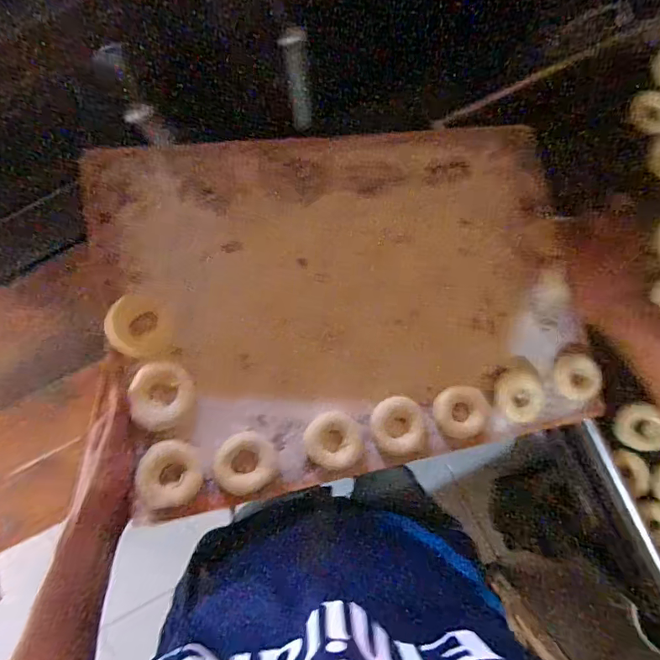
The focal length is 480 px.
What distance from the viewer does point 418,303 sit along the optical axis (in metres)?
0.611

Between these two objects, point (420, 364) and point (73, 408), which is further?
point (73, 408)

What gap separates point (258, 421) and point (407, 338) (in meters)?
0.213

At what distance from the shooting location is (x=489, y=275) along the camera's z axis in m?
0.627

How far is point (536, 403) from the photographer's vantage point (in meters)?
0.621

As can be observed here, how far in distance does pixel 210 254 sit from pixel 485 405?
387mm

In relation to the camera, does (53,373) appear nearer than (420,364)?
No

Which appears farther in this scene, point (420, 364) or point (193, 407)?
point (420, 364)

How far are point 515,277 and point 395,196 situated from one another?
0.633 feet

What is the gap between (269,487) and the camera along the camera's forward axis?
541mm

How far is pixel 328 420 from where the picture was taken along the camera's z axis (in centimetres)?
54.9

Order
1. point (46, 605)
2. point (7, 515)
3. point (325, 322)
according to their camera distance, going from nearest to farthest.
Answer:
point (46, 605)
point (325, 322)
point (7, 515)

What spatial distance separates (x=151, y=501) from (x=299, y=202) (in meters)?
0.381

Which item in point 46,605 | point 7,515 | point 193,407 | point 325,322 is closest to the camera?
point 46,605

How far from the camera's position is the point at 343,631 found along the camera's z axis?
1.015 ft

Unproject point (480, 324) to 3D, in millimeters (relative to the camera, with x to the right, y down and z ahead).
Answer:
(197, -7, 622)

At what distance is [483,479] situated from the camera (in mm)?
893

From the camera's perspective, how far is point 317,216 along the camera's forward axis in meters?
0.595

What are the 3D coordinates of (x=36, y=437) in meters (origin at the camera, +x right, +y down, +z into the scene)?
(-0.580, 0.212, 0.941)

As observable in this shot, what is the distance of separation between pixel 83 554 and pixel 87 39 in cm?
52.2

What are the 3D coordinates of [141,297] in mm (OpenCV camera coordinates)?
(-209, -36, 529)

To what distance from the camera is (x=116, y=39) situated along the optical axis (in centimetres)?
50.9

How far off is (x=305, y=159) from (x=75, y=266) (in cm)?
58.8
